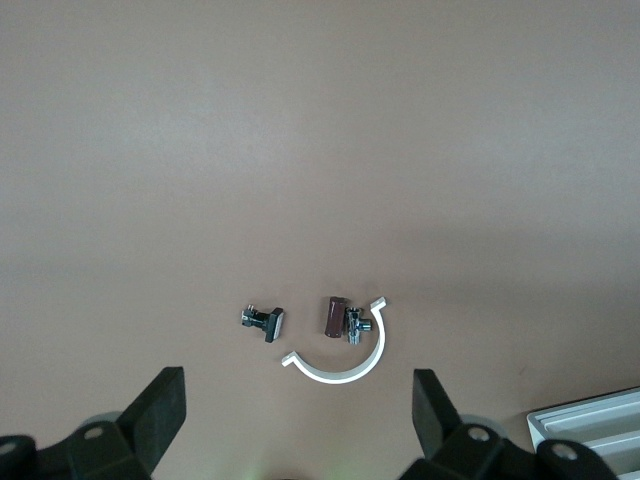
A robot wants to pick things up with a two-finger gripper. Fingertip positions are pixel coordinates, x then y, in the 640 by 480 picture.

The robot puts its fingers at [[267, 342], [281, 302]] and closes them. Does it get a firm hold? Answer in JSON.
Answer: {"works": true}

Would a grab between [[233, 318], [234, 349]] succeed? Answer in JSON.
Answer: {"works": false, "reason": "misses"}

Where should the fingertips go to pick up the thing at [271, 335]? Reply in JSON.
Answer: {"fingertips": [[262, 307], [262, 339]]}

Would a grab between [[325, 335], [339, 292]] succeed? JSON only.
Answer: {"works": true}

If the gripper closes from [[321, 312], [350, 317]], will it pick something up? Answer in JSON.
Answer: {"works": true}

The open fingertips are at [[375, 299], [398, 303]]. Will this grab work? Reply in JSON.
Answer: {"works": false, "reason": "off_balance"}

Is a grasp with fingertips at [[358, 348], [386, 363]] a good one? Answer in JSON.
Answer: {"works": true}

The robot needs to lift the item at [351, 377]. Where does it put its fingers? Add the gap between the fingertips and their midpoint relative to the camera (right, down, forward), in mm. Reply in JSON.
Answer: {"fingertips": [[355, 353], [376, 374]], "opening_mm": 52, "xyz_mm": [72, 200, 648]}

